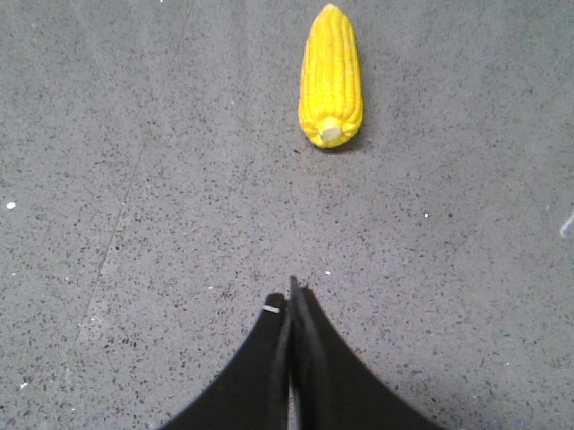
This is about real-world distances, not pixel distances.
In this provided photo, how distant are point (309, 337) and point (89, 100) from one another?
0.37m

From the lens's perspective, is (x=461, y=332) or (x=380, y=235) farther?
(x=380, y=235)

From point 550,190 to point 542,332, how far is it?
119mm

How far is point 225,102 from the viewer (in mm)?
390

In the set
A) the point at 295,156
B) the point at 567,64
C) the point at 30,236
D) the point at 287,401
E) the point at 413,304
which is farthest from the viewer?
the point at 567,64

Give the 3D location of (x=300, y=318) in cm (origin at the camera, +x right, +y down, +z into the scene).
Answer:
(0.4, 2.5, 9.6)

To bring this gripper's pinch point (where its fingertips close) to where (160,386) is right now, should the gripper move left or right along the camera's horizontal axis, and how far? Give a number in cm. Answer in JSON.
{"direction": "left", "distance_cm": 7.2}

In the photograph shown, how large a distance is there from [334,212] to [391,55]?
0.666ft

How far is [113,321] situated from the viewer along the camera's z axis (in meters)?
0.27

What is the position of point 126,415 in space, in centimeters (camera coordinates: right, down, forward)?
(-8.4, 11.3, 23.9)

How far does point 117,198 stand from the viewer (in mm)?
325

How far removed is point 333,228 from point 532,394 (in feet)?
0.49

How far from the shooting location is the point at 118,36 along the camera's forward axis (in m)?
0.45

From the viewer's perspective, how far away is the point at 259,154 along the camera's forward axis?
0.35 meters

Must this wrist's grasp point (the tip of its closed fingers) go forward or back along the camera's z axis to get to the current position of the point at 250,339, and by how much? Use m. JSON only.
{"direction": "back", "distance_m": 0.028}

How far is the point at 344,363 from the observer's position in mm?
79

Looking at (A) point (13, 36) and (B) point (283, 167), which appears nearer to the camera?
(B) point (283, 167)

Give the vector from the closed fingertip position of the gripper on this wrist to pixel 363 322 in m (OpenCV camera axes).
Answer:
(0.046, 0.041, 0.154)

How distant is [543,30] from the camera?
18.30 inches

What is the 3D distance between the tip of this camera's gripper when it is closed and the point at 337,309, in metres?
0.17

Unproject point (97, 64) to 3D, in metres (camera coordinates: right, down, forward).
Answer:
(-0.176, -0.132, 0.419)

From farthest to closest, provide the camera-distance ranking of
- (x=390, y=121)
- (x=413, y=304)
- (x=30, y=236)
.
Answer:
1. (x=390, y=121)
2. (x=30, y=236)
3. (x=413, y=304)

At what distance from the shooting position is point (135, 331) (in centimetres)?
26.7

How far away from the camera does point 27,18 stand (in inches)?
18.26

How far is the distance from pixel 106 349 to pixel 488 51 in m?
0.43

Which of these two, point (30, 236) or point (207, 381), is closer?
point (207, 381)

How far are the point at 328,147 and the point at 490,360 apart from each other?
183mm
